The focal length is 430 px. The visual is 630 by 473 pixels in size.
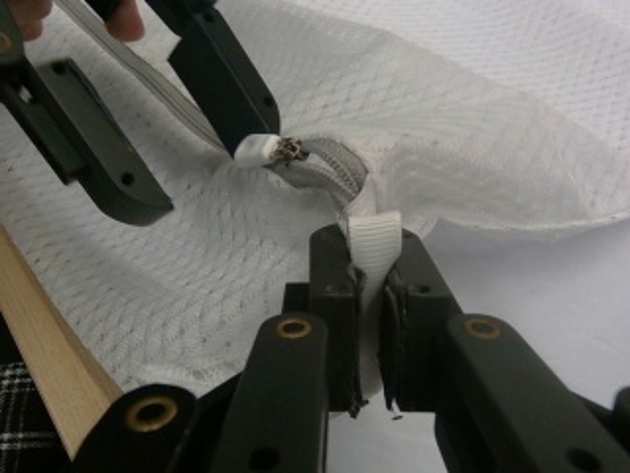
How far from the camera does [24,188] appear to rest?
0.186 metres

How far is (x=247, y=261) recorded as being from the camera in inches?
5.96

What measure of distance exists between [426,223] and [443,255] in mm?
20

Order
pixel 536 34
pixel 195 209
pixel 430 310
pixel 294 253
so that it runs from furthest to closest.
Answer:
pixel 536 34 → pixel 195 209 → pixel 294 253 → pixel 430 310

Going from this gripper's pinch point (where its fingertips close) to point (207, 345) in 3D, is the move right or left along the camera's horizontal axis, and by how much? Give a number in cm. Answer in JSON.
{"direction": "left", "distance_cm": 4.5}

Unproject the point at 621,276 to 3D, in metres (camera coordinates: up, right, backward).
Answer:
(-0.016, 0.118, -0.162)

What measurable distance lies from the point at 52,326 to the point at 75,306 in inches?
0.49

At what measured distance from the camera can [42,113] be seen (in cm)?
11.7

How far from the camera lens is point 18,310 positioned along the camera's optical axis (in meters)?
0.169

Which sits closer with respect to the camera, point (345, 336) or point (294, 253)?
point (345, 336)

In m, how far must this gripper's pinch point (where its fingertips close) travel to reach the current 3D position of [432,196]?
0.058

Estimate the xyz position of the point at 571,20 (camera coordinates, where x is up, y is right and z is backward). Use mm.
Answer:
(118, 141, -229)

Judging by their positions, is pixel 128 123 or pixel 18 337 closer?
pixel 18 337

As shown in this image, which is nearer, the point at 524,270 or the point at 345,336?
the point at 345,336

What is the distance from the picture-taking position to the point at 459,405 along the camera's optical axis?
6.4cm

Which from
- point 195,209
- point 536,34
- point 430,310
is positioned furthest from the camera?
point 536,34

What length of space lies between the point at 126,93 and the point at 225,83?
0.088m

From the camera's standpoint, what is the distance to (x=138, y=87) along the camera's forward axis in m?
0.203

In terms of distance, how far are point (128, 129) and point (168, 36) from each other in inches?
2.68

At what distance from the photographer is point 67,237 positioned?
17.6 cm

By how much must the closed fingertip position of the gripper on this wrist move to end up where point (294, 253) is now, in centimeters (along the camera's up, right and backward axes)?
(0.1, -1.8, -3.4)

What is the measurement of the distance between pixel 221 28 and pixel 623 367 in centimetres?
18.0

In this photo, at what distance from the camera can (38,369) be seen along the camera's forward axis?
15.9 centimetres

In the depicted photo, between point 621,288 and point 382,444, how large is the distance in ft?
0.355

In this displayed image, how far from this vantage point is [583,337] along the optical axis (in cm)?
15.1

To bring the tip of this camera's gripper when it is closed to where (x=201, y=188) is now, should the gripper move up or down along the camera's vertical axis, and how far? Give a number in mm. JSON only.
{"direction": "up", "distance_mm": 26}

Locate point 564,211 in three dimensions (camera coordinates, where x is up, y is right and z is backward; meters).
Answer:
(0.010, 0.100, -0.168)
